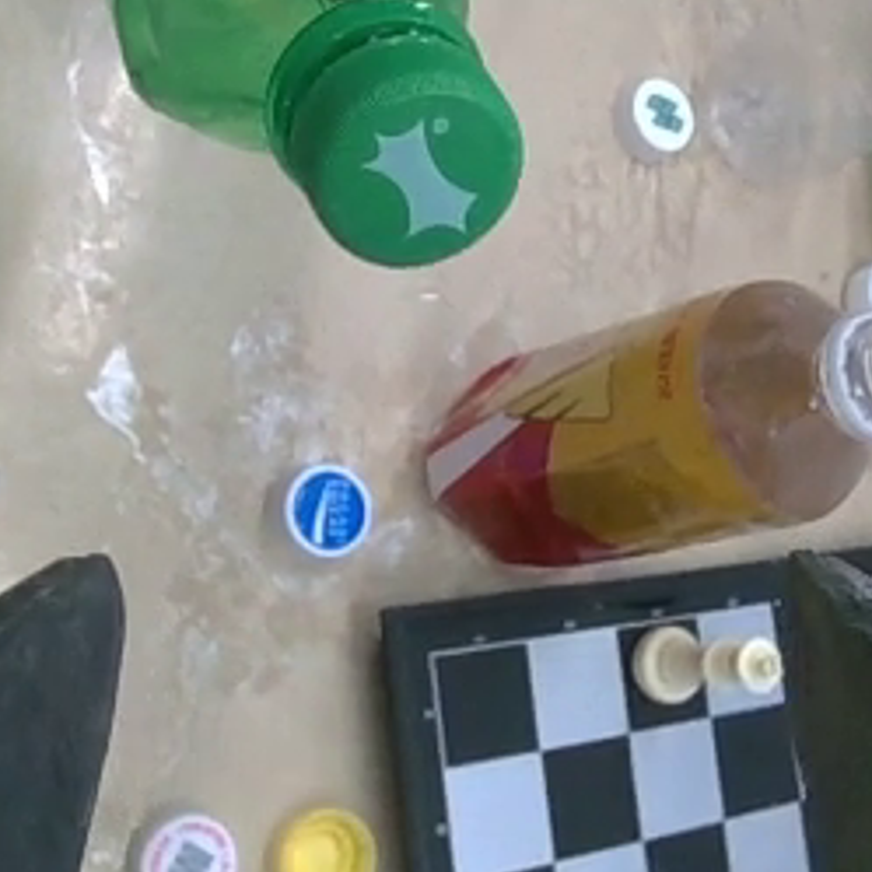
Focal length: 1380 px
Sorting the green cap near (390, 124) and the white cap near (190, 859) by pixel x in ascending order, which comes first, the white cap near (190, 859) or the green cap near (390, 124)? Return JSON. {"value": "the white cap"}
If the white cap near (190, 859) were pushed sideways toward the image's middle, would it go right or left? Return JSON. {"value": "right"}
